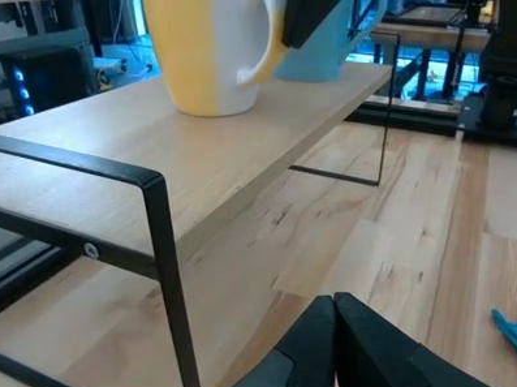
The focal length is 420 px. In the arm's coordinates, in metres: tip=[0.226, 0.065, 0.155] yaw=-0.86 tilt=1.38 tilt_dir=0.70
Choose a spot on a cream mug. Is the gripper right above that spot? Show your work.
Cream mug: at (212, 52)
Going straight down, the gripper lands: below the image
Error right in the image ≈ -0.065 m
Error up in the image ≈ 0.213 m
Image right, in the arm's axes = (cos(yaw), sin(yaw)) = (cos(-0.86), sin(-0.86)) = (0.652, -0.758)
Image up, in the arm's axes = (-sin(yaw), cos(yaw)) = (0.758, 0.652)
Move = error right × image right + error up × image up = -0.065 × (0.652, -0.758) + 0.213 × (0.758, 0.652) = (0.119, 0.188) m
Target = tip + move = (0.226, 0.065) + (0.119, 0.188) = (0.345, 0.253) m
Length of the move = √(0.119² + 0.188²) = 0.222 m
Lined up (within 0.02 m)? 0.222 ≥ 0.02, so no
